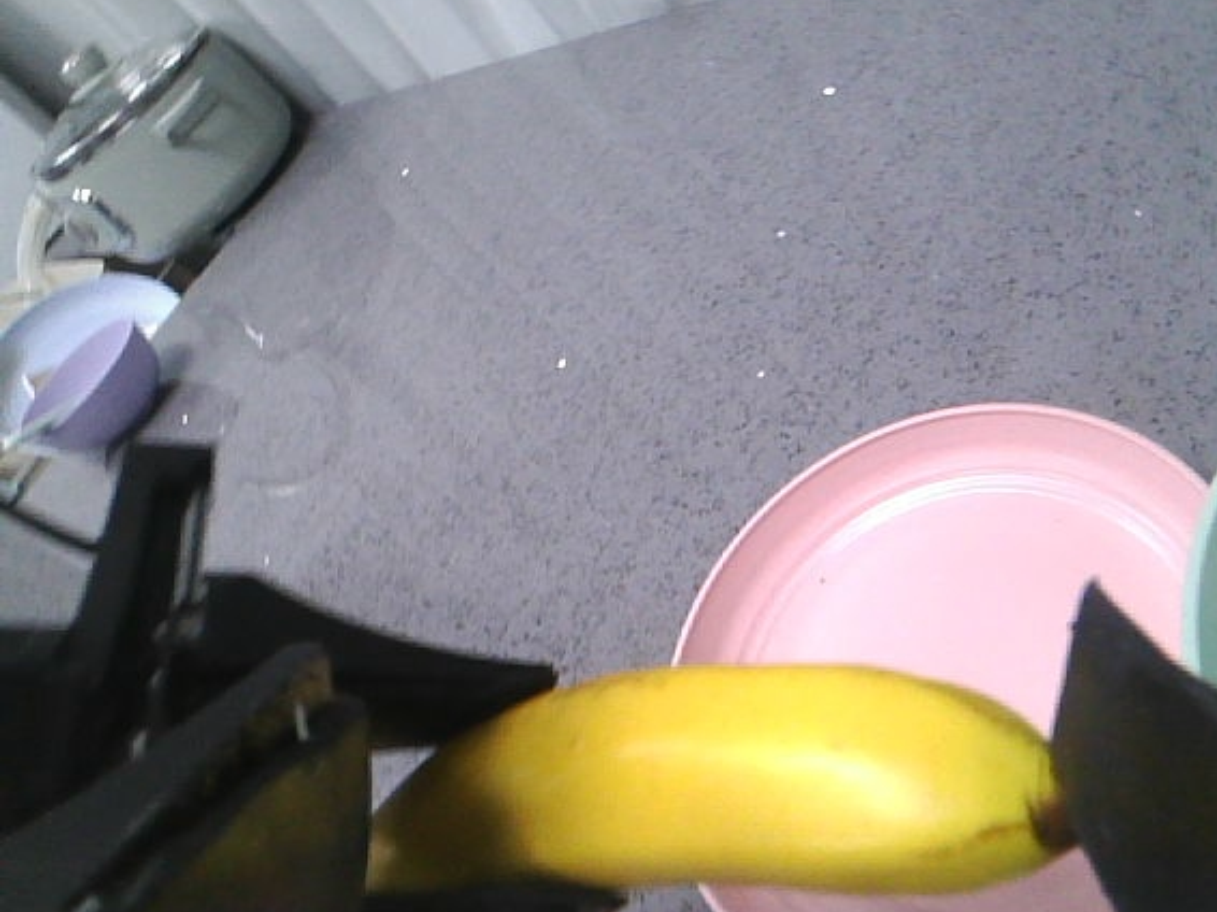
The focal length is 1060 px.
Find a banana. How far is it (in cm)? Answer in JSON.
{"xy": [843, 779], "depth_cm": 16.3}
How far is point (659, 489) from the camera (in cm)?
49.7
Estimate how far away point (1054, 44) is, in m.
0.537
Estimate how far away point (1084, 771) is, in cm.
10.8
